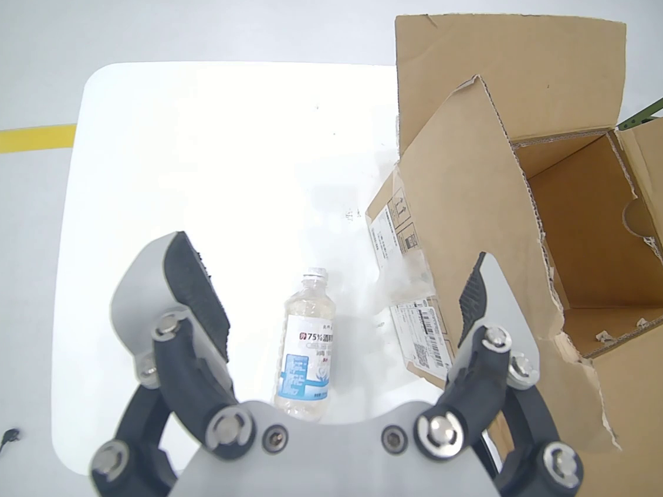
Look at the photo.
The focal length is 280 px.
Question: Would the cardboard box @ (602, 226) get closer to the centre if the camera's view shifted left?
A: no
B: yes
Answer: A: no

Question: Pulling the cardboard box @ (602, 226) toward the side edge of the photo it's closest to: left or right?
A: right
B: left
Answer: A: right

